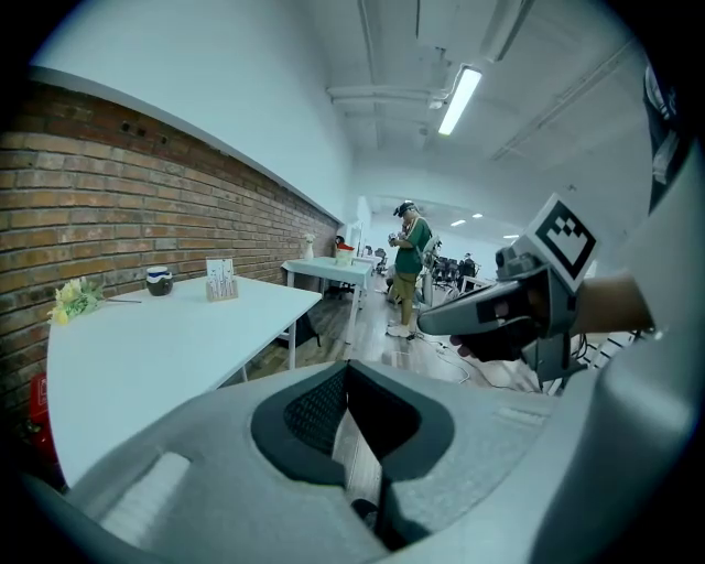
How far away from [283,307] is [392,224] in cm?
616.6

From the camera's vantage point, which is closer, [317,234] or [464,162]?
[317,234]

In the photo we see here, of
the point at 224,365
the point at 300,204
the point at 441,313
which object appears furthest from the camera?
the point at 300,204

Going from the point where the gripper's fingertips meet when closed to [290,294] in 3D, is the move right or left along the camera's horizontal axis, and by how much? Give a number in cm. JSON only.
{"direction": "left", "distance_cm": 25.1}

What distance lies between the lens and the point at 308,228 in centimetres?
200.2

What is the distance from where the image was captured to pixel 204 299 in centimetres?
44.4

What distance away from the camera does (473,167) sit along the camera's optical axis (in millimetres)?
2582

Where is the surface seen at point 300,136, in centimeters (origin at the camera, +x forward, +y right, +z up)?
(114.2, -43.5, 123.8)

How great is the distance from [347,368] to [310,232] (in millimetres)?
2133

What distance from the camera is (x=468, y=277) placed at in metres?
3.346

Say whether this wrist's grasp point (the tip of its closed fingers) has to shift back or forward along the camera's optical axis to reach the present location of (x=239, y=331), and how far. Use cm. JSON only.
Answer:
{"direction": "forward", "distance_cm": 22.2}

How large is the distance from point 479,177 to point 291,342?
423.1cm

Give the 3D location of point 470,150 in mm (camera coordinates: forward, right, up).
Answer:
(2404, 2416, 2594)

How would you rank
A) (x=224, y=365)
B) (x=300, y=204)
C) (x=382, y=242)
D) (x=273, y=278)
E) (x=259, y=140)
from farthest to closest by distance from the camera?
(x=382, y=242)
(x=300, y=204)
(x=273, y=278)
(x=259, y=140)
(x=224, y=365)

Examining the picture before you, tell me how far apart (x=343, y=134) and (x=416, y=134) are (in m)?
1.408

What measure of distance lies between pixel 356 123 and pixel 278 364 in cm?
348.0

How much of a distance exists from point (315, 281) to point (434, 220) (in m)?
4.131

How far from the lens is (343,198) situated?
2.772 metres

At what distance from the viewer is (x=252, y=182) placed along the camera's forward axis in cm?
96.6

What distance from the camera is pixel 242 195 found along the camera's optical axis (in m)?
0.917

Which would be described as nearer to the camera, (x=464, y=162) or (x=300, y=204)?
(x=300, y=204)

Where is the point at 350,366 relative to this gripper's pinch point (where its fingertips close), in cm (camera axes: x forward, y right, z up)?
(-1.3, -0.8, -0.1)

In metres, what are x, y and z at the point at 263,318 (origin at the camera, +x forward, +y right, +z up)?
(0.411, -0.233, -0.107)

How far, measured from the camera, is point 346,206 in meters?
3.097

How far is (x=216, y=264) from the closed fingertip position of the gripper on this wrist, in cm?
57.7

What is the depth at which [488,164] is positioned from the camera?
2.476 meters

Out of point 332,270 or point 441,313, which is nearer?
point 441,313
